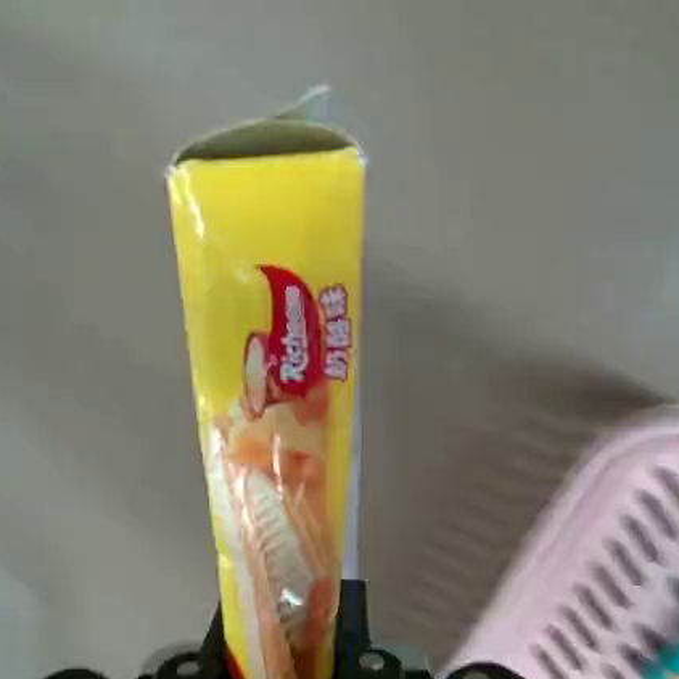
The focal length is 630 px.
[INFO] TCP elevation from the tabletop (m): 0.286
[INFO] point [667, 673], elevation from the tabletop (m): 0.035
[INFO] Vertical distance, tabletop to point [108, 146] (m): 0.000
